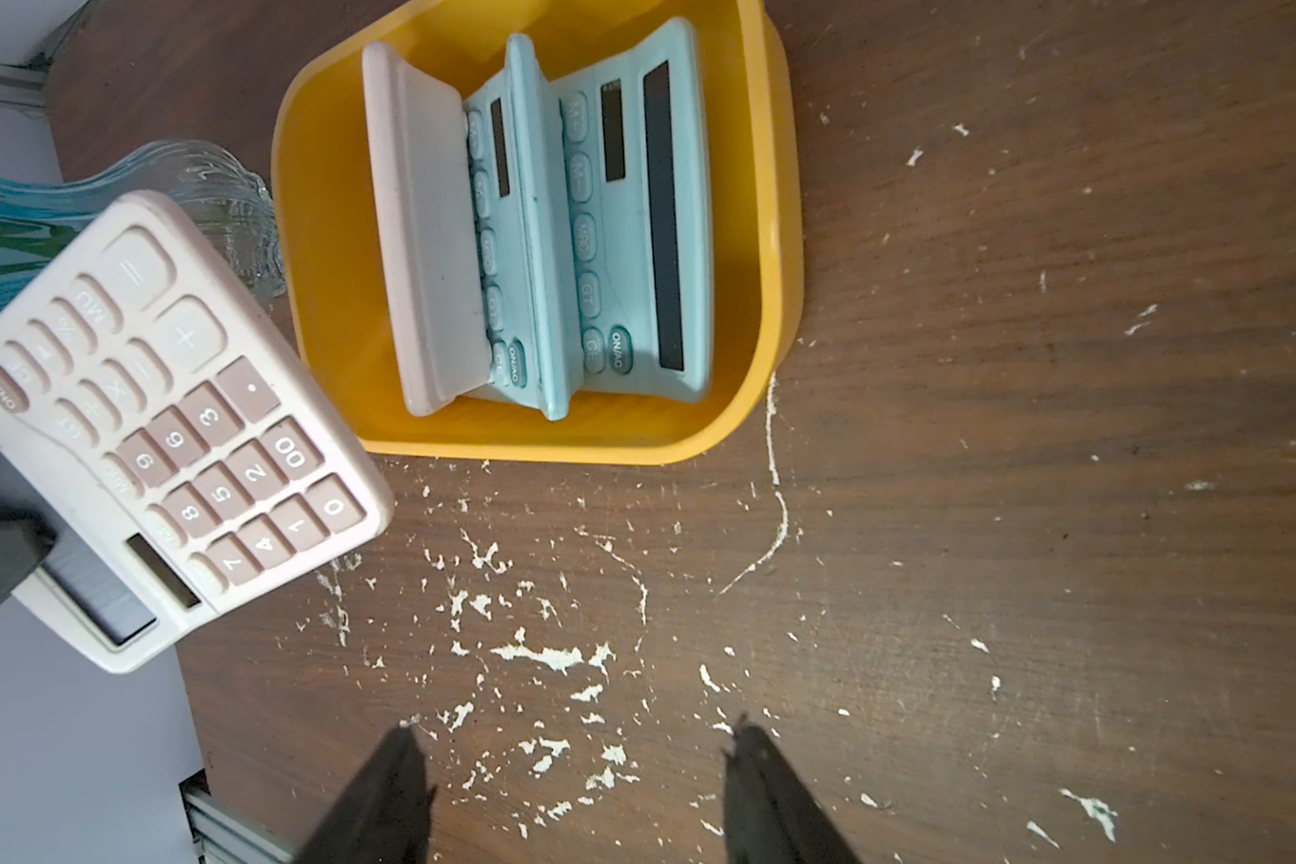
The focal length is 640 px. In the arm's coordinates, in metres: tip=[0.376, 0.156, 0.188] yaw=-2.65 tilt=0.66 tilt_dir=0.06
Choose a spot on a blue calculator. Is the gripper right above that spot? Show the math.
Blue calculator: pixel (579, 188)
Going straight down, the gripper lands at: (849, 471)
Error right in the image ~ -0.101 m
Error up in the image ~ 0.097 m
Image right, in the arm's axes = (cos(yaw), sin(yaw)) = (cos(-2.65), sin(-2.65)) = (-0.882, -0.472)
Image up, in the arm's axes = (-sin(yaw), cos(yaw)) = (0.472, -0.882)
Move = error right * image right + error up * image up = -0.101 * (-0.882, -0.472) + 0.097 * (0.472, -0.882) = (0.135, -0.038) m
Goal = tip + move = (0.376, 0.156) + (0.135, -0.038) = (0.511, 0.118) m
Length of the move = sqrt(0.135**2 + (-0.038)**2) = 0.140 m
Lined up (within 0.02 m)? 0.140 >= 0.02, so no
